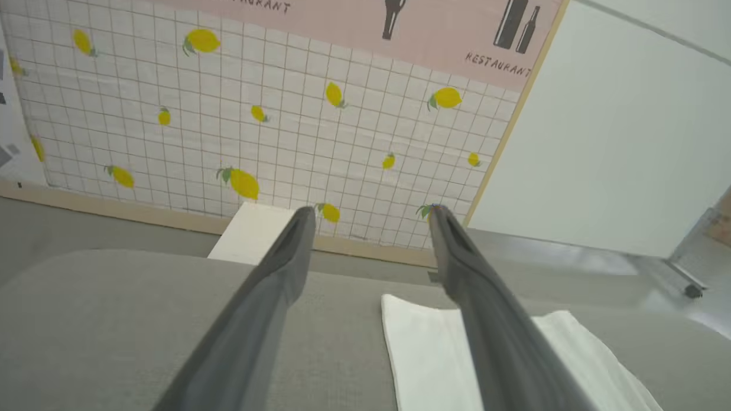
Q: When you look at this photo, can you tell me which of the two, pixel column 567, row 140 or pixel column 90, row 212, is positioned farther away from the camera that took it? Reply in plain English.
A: Measured from the camera, the farther of pixel column 567, row 140 and pixel column 90, row 212 is pixel column 567, row 140.
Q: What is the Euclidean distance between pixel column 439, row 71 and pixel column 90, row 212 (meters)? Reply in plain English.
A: The direct distance between pixel column 439, row 71 and pixel column 90, row 212 works out to 1.046 meters.
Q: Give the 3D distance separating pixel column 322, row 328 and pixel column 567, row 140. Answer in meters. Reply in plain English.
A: Measured point to point, pixel column 322, row 328 and pixel column 567, row 140 are 1.025 meters apart.
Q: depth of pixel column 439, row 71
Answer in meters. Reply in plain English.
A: The depth of pixel column 439, row 71 is 0.668 meters.
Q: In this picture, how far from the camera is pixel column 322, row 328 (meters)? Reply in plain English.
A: From the viewpoint of this photo, pixel column 322, row 328 is 0.309 meters away.
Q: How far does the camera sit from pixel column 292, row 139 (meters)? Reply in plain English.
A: From the viewpoint of this photo, pixel column 292, row 139 is 0.734 meters away.
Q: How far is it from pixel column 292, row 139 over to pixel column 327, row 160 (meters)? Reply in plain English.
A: Pixel column 292, row 139 and pixel column 327, row 160 sit about 0.105 meters from each other.
